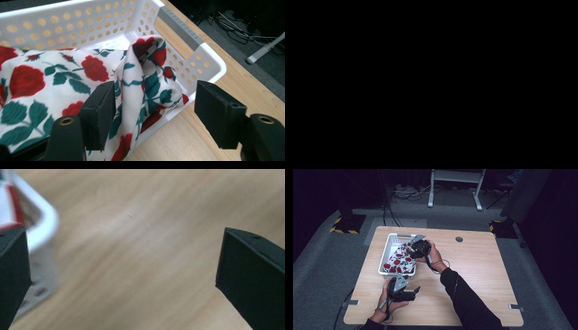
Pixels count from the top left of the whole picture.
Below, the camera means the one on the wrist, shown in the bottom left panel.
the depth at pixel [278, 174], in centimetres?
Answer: 29.5 cm
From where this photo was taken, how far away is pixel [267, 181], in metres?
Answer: 0.285 m
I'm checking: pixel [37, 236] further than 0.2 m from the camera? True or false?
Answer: false
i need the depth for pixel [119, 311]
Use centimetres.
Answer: 17.8 cm
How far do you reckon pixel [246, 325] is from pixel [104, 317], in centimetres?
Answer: 9.3 cm
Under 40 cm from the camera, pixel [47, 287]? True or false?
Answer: true
